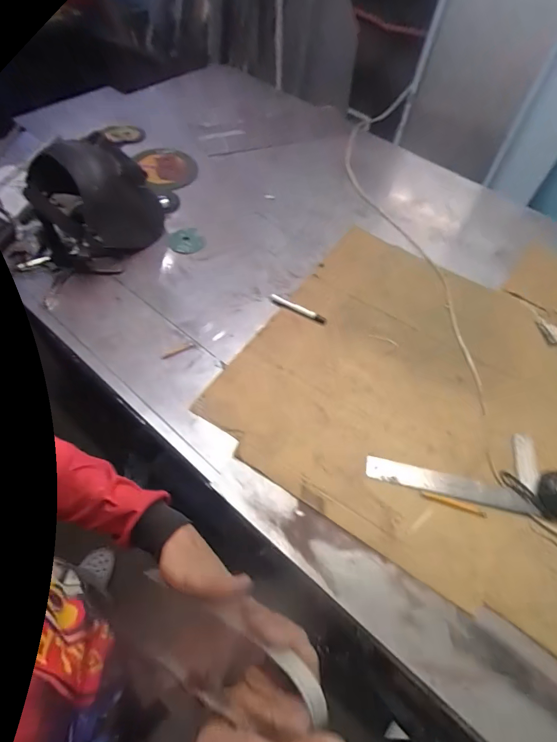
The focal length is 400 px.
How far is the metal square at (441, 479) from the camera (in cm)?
75.0
